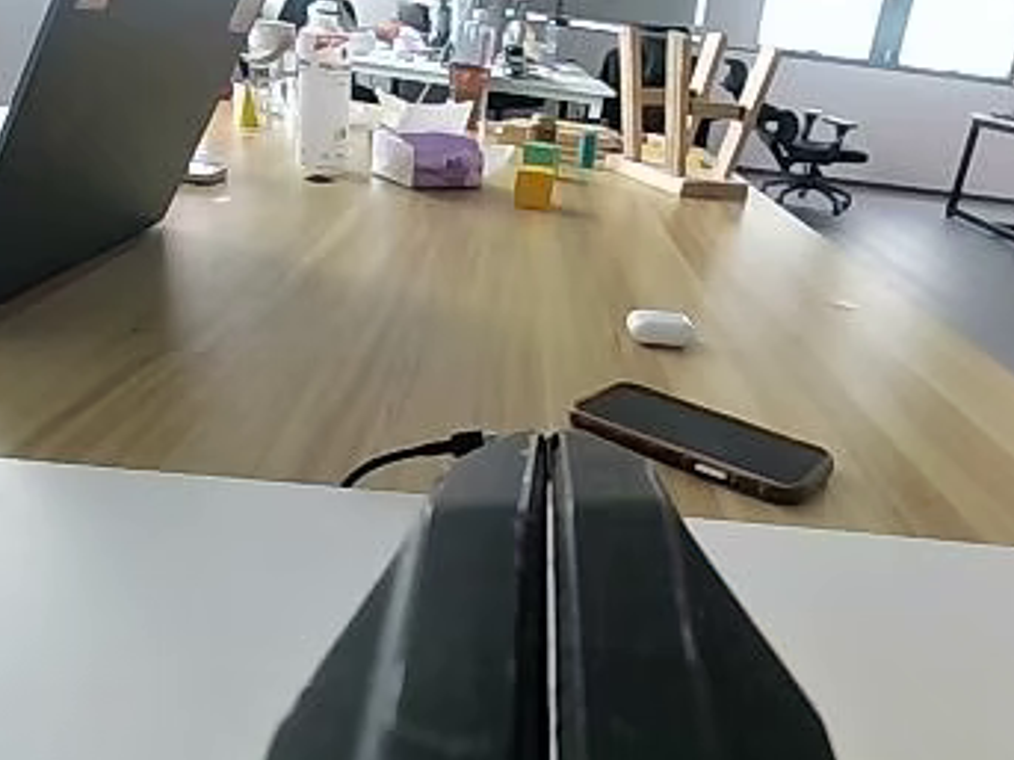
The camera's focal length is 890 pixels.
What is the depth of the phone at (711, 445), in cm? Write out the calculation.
Actual size ≈ 15.8 cm
Endpoints: (578, 399), (827, 485)
Size in the image = √((827 - 578)² + (485 - 399)²) = 263 px
Depth = focal length × actual size / size in the image = 890 × 15.8 / 263 = 53.5 cm
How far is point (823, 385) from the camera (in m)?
0.68
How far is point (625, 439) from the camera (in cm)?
53.8
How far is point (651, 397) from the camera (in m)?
0.59
